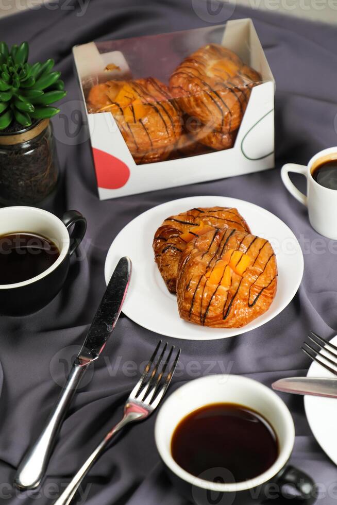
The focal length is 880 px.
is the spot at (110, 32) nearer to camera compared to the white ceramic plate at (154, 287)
No

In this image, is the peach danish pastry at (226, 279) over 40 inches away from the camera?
No

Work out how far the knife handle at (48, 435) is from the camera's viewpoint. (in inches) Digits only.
26.1

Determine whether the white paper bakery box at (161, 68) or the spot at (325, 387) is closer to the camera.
spot at (325, 387)

